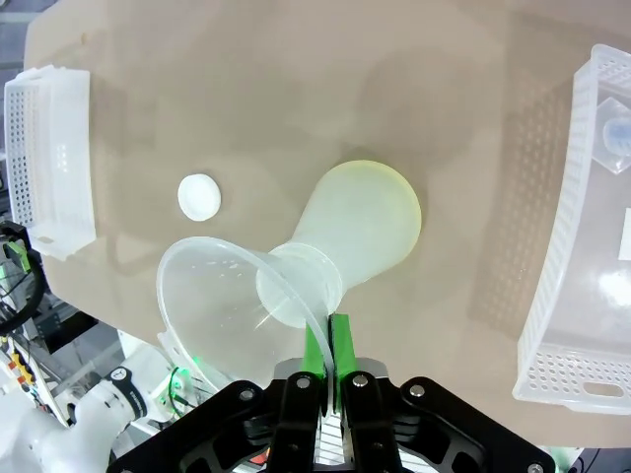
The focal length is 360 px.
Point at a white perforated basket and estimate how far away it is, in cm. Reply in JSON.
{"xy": [40, 179], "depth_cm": 51.6}
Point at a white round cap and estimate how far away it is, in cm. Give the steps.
Pixel: (198, 192)
Edges: (199, 173), (199, 221)
Apparent size = 221 - 173 = 48 px
Actual size ≈ 5.5 cm
Depth = focal length × actual size / apparent size = 360 × 5.5 / 48 = 41.2 cm
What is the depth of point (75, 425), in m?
0.507
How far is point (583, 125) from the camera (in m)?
0.196
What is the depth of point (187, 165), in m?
0.390
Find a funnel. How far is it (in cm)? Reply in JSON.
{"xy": [238, 305], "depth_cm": 17.5}
